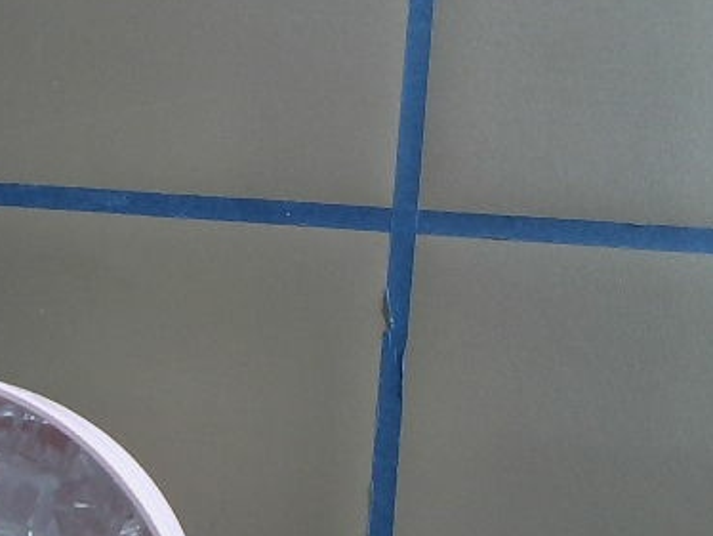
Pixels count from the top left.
Query: What is the depth value of the spot at pixel <252, 117>? (Unit: centimeters)
Result: 36.5 cm
Query: distance camera the spot at pixel <311, 157>
(Unit: centimeters)
Result: 36.3 cm
Query: If I drew a straight line from the spot at pixel <111, 54> to the spot at pixel <60, 142>, how long would it be? (Unit: centimeters)
Result: 4.4 cm
